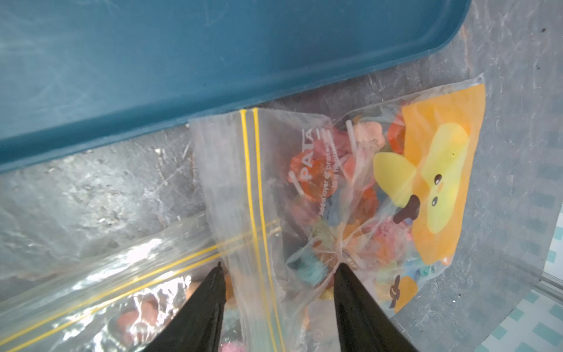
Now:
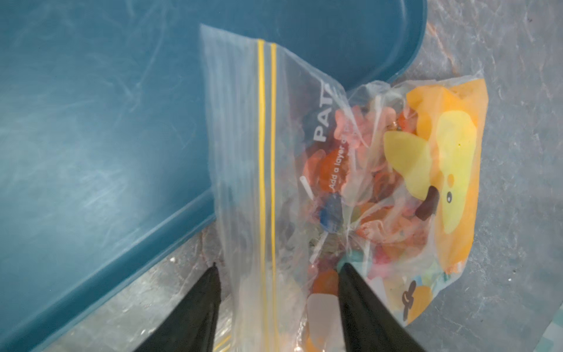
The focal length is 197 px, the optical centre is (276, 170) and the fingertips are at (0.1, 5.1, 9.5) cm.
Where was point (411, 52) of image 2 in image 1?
[444, 38]
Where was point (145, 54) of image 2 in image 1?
out of view
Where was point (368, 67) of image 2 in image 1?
[403, 37]
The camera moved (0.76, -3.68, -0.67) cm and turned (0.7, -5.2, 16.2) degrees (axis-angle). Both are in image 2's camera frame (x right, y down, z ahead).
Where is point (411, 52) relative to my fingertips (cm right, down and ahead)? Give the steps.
In image 1: (444, 38)
Lens distortion: small
Without the rotation = (444, 38) rotated by (-0.7, 5.2, -16.2) degrees = (427, -15)
Shift in y = -15 - 52 = -67 px
Pixels from centre = -15 - 170 = -185 px
Depth = (focal length * move down - pixels from centre * move ahead) / shift = (197 * (-3.68) - (-185) * (-0.67)) / (-67) = (-724.96 - 123.95) / (-67) = -848.91 / (-67) = 12.7 cm
Right of the camera ≈ 8.7 cm
Down from the camera ≈ -7.1 cm
From the fingertips = (right, down, depth) - fingertips = (8.7, -7.1, 12.7) - (0.1, 5.1, 9.5) = (8.6, -12.2, 3.2) cm
If I closed now, would that point be between the fingertips? no
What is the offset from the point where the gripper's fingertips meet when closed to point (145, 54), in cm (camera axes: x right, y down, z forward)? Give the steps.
In image 1: out of view, so can't triangulate
Depth by eye ≈ 8.4 cm
Right of the camera ≈ -5.6 cm
Down from the camera ≈ -4.6 cm
From the fingertips = (right, down, depth) - fingertips = (-5.6, -4.6, 8.4) - (0.1, 5.1, 9.5) = (-5.7, -9.7, -1.1) cm
If I closed now, would that point be between the fingertips? no
